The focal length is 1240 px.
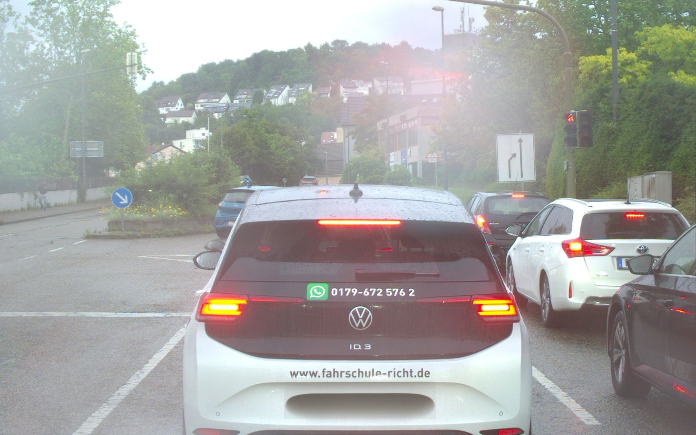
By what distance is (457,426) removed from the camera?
5.75m

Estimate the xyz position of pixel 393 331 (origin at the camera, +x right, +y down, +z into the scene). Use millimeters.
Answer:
(223, 548, 5779)

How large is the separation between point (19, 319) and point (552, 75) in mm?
34171

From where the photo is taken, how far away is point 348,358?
577 centimetres

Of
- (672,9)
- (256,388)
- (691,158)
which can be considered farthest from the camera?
(672,9)

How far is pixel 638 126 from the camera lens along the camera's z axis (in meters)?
30.9

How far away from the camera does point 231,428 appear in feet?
19.0

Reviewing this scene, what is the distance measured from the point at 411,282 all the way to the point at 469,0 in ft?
80.0

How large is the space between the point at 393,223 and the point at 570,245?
8.06 meters

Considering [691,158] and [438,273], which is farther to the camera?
[691,158]

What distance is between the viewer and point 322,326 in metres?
5.75

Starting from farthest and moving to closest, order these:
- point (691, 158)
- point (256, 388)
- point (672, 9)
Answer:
1. point (672, 9)
2. point (691, 158)
3. point (256, 388)

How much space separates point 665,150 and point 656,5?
24.9 m

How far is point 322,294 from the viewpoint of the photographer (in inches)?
231

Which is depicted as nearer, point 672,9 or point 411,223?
point 411,223

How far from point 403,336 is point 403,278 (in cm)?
27

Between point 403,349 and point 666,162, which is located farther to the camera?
point 666,162

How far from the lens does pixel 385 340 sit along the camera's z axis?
5.79m

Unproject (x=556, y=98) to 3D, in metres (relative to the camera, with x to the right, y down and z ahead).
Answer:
(8.19, -4.40, 48.20)

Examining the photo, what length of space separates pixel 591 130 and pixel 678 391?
21.7 metres

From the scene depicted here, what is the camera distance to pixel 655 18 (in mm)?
53275

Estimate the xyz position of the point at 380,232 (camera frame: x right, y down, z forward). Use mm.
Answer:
(165, 94, 5955)

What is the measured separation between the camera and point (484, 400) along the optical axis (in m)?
5.76
